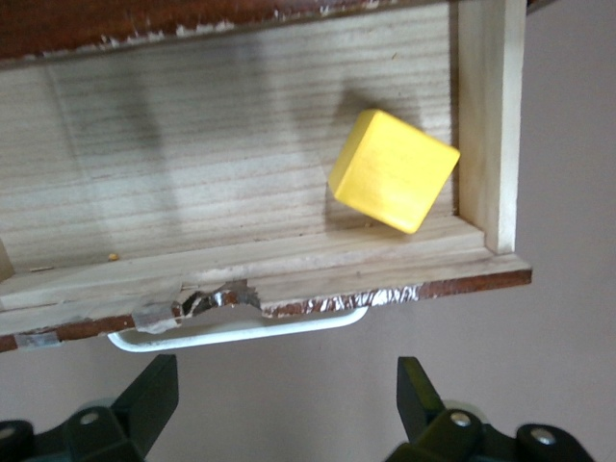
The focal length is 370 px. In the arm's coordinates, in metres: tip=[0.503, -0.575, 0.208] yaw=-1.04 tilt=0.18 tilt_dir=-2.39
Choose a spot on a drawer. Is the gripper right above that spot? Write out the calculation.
Drawer: pixel (178, 158)
Going straight down, the gripper lands at: (290, 288)
Error right in the image ~ -0.066 m
Error up in the image ~ 0.091 m
Image right, in the arm's axes = (cos(yaw), sin(yaw)) = (cos(-1.04), sin(-1.04)) = (0.506, -0.862)
Image up, in the arm's axes = (-sin(yaw), cos(yaw)) = (0.862, 0.506)
Move = error right * image right + error up * image up = -0.066 * (0.506, -0.862) + 0.091 * (0.862, 0.506) = (0.045, 0.103) m
New position = tip + move = (0.503, -0.575) + (0.045, 0.103) = (0.548, -0.472) m
Distance to move = sqrt(0.045**2 + 0.103**2) = 0.112 m
Lined up (within 0.02 m)? 0.112 >= 0.02, so no
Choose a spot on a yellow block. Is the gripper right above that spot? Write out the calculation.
Yellow block: pixel (392, 168)
Going straight down, the gripper lands at: (290, 288)
Error right in the image ~ 0.055 m
Error up in the image ~ 0.085 m
Image right, in the arm's axes = (cos(yaw), sin(yaw)) = (cos(-1.04), sin(-1.04)) = (0.506, -0.862)
Image up, in the arm's axes = (-sin(yaw), cos(yaw)) = (0.862, 0.506)
Move = error right * image right + error up * image up = 0.055 * (0.506, -0.862) + 0.085 * (0.862, 0.506) = (0.101, -0.004) m
New position = tip + move = (0.503, -0.575) + (0.101, -0.004) = (0.604, -0.579) m
Distance to move = sqrt(0.101**2 + (-0.004)**2) = 0.101 m
Lined up (within 0.02 m)? 0.101 >= 0.02, so no
